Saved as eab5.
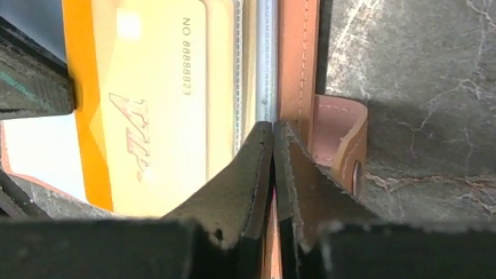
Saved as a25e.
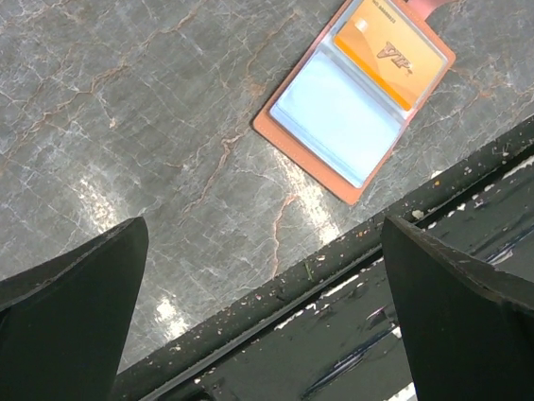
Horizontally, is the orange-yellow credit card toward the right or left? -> Right
